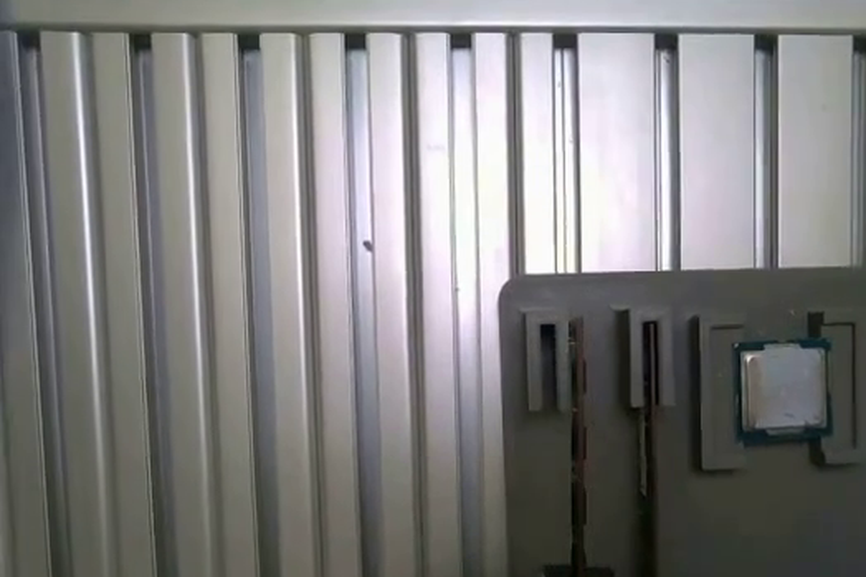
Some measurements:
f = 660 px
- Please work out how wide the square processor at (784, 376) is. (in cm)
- 3.5 cm or so.
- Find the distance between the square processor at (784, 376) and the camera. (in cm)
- That's 23.9 cm.
